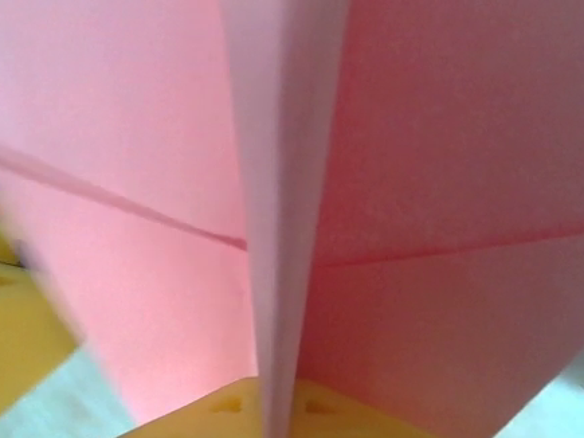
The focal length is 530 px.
From the camera's viewpoint, is the spot at pixel (x=65, y=331) closer in than the spot at pixel (x=298, y=383)? Return a boolean. false
how far away is the spot at pixel (x=223, y=390) from the camera in this shot
Give it in millimeters. Leave out the unit. 85
I'm wondering how far the spot at pixel (x=223, y=390) is from the paper plane located at (x=447, y=121). Give it in millimeters. Leave out the unit. 58
distance from camera to the paper plane located at (x=447, y=121) in millimeters? Leave out the unit. 89
What's the camera's distance to the spot at pixel (x=355, y=63) in millimeters? Leave out the unit. 92
Let me know the depth of the spot at pixel (x=388, y=355). Give it in millimeters. Leave out the unit. 85
